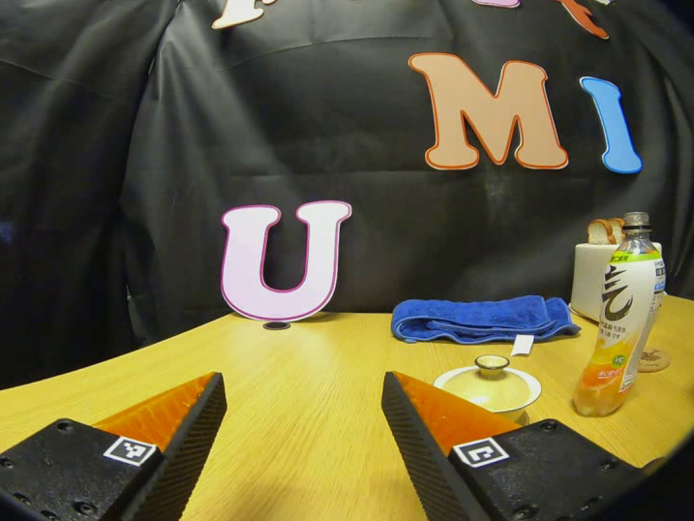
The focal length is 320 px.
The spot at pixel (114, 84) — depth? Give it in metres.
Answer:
0.617 metres
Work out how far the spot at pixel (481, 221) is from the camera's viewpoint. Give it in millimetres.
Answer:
719 millimetres
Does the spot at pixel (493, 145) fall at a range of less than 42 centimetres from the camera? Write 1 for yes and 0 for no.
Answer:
0
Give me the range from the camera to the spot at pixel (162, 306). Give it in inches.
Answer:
29.8 inches
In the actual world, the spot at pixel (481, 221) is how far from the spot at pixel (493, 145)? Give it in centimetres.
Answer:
21.7 centimetres
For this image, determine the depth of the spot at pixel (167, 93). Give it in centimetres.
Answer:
74.4 centimetres
